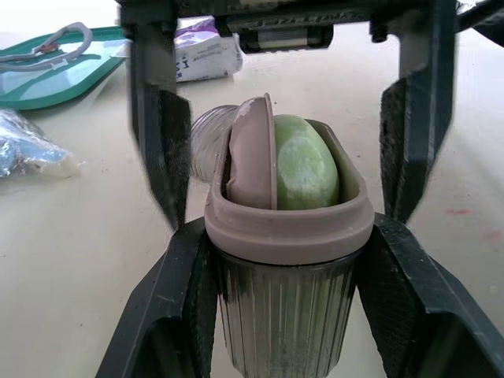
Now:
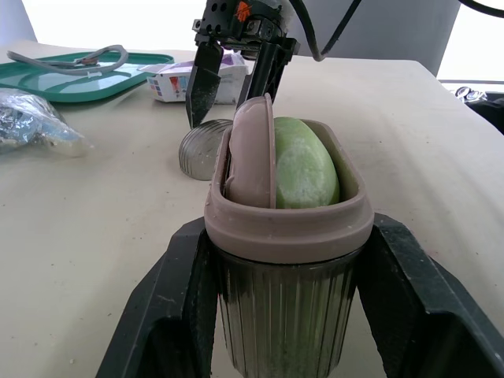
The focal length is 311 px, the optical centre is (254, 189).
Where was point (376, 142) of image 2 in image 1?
hidden
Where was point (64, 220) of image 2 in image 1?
[78, 262]
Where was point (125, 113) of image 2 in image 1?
[108, 108]
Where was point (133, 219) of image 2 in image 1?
[154, 248]
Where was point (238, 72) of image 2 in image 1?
[226, 40]
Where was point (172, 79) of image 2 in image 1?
hidden
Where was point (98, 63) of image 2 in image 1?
[60, 48]
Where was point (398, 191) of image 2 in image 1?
hidden
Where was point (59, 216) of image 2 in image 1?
[71, 258]
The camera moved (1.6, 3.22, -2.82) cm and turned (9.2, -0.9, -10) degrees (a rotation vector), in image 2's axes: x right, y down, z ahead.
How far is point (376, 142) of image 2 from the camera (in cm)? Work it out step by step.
Same point in image 1: hidden, so can't triangulate
Estimated depth ≈ 29.0 cm
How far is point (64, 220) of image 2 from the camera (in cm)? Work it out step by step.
Same point in image 1: (78, 262)
Lens distortion: small
Corrected for the turn = (78, 262) rotated by (-9.2, 0.9, 10) degrees = (62, 283)
Shift in y = 283 − 220 = 63 px
Pixels from centre = 283 − 189 = 94 px
Depth = (focal length × move down − pixels from centre × move ahead) / shift = (311 × 3.22 − 94 × (-2.82)) / 63 = (1001.42 − (-265.08)) / 63 = 1266.5 / 63 = 20.1 cm
